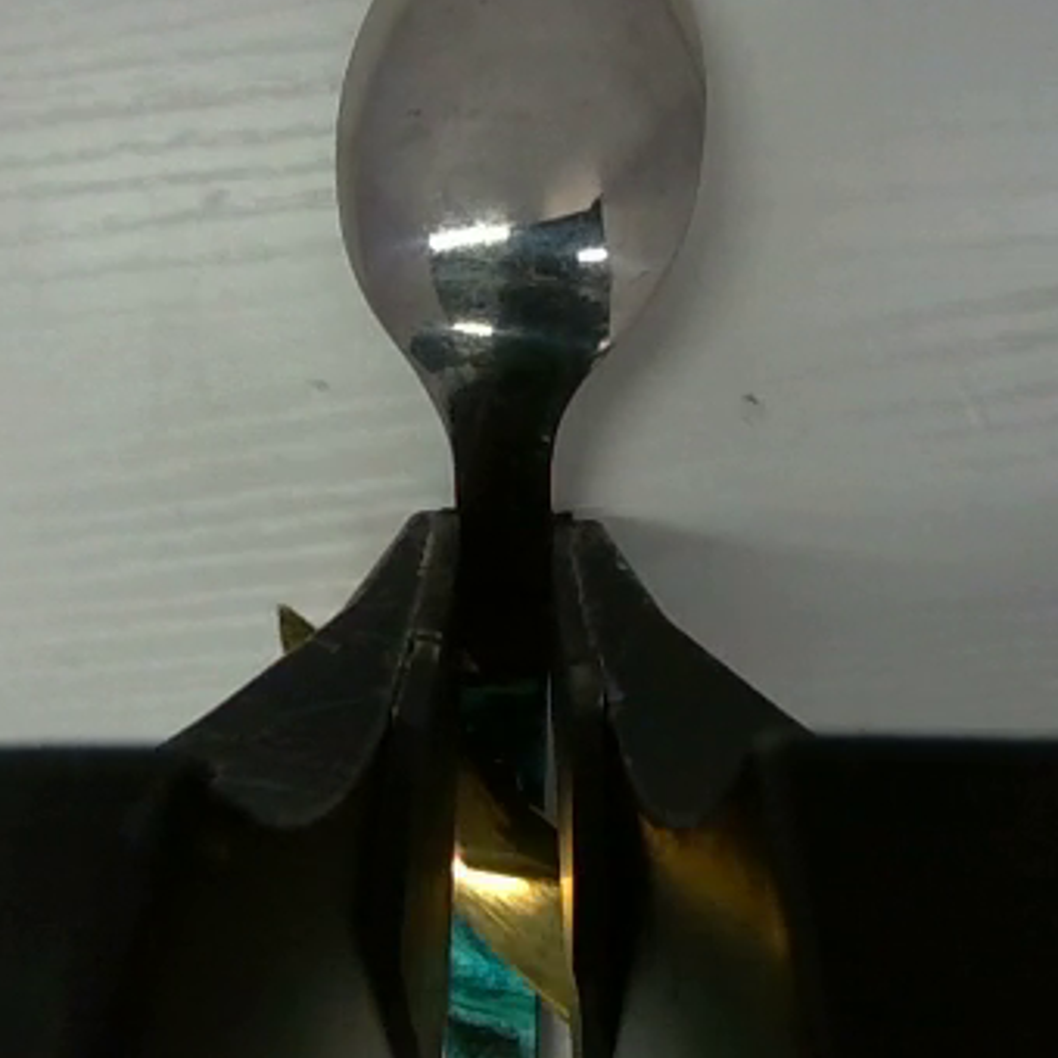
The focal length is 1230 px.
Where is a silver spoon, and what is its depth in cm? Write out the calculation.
Position in the image: (521, 129)
Opposite edges: (340, 204), (645, 303)
Apparent size = √((645 - 340)² + (303 - 204)²) = 321 px
True size ≈ 3.7 cm
Depth = focal length × true size / apparent size = 1230 × 3.7 / 321 = 14.2 cm
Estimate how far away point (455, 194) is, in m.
0.137
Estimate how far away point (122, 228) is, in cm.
15.8
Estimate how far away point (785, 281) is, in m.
0.143
